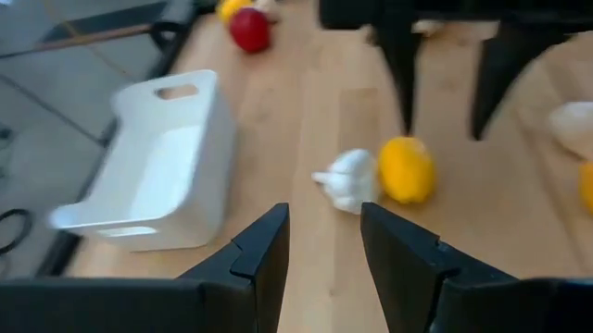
To centre the lemon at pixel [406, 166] by extending the frame, which side should I extend, right or left? Format: JSON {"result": "right"}
Taking min over x of the image's centre point and the lemon, which would be picked, the centre or the object? Format: JSON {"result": "the centre"}
